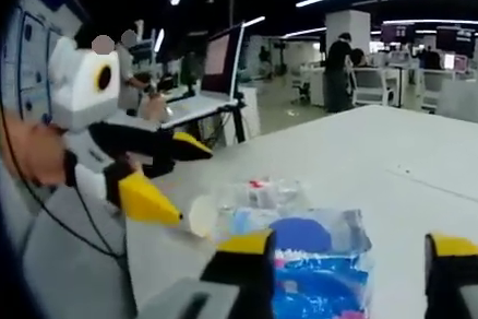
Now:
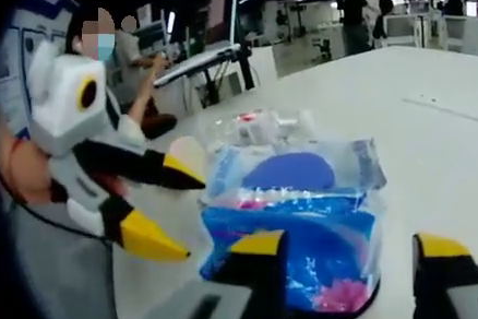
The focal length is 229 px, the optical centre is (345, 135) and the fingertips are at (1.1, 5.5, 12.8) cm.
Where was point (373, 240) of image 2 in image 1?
[366, 286]
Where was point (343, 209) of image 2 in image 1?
[342, 266]
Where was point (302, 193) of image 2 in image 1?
[313, 255]
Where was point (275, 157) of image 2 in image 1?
[281, 220]
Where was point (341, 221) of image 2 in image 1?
[345, 275]
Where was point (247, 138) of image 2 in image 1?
[255, 201]
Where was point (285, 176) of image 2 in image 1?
[290, 237]
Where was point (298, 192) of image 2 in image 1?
[308, 254]
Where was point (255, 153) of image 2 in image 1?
[264, 215]
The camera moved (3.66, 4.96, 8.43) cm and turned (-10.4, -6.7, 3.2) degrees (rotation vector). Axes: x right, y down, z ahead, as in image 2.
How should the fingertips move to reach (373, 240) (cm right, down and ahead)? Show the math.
Same point in image 1: (366, 286)
Lens distortion: too large to triangulate
Estimated depth ≈ 13.5 cm
Right of the camera ≈ 1.8 cm
Down from the camera ≈ 6.7 cm
Offset = (right, down, depth) − fingertips = (1.8, 6.7, 13.5) − (1.1, 5.5, 12.8) = (0.7, 1.2, 0.7) cm
Between the fingers? maybe
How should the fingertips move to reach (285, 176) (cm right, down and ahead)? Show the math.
Same point in image 1: (290, 237)
Lens distortion: large, but it mostly cancels out here
With the camera's turn undone = (290, 237) rotated by (10.4, 6.7, -3.2) degrees = (324, 191)
Shift in x = 324 − 285 = 39 px
Pixels from centre = 324 − 345 = -21 px
Depth = (focal length × move right − pixels from centre × move ahead) ÷ shift = (229 × 3.66 − (-21) × 8.43) ÷ 39 = (838.14 − (-177.03)) ÷ 39 = 1015.17 ÷ 39 = 26.0 cm
Right of the camera ≈ -7.1 cm
Down from the camera ≈ 4.9 cm
Offset = (right, down, depth) − fingertips = (-7.1, 4.9, 26.0) − (1.1, 5.5, 12.8) = (-8.2, -0.6, 13.2) cm
Between the fingers? no
